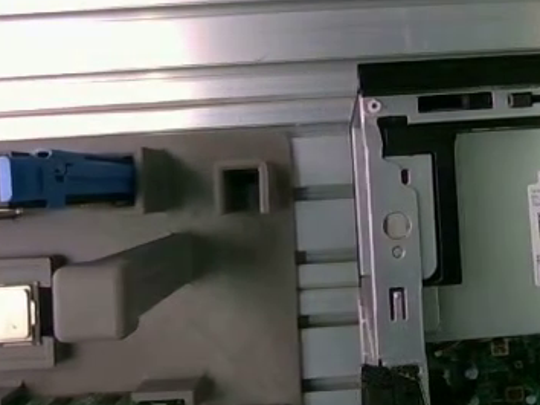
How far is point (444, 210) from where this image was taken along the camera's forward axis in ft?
0.67

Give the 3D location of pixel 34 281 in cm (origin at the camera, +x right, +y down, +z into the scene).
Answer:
(-13.7, 4.6, 38.3)

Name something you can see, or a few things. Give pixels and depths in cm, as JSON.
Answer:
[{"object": "small silver processor chip", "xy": [6, 315], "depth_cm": 38.3}, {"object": "disk", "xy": [51, 181], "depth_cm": 25.4}]

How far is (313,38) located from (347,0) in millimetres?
32

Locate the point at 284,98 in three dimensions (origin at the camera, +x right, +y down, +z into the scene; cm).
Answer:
(1.0, -6.5, 37.7)

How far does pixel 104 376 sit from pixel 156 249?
114 mm

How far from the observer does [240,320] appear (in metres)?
0.38

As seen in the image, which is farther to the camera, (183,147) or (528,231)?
(183,147)

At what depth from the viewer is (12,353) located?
0.39 meters

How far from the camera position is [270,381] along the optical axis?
380 millimetres

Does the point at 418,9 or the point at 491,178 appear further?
the point at 418,9

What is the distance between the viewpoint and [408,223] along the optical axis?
203 mm

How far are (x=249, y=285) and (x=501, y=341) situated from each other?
0.504 feet

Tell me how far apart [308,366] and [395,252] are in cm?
19.7

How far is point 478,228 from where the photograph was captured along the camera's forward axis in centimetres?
21.4

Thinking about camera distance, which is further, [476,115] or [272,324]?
[272,324]

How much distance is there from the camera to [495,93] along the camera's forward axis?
7.94 inches

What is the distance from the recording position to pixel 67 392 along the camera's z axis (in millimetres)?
392
